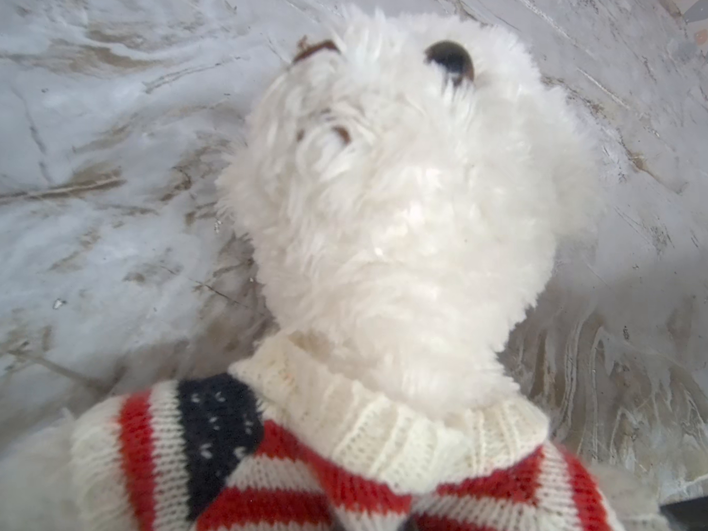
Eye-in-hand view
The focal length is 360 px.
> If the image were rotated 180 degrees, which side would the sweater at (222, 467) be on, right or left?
right
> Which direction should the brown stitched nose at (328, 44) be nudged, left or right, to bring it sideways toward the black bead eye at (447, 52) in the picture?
right
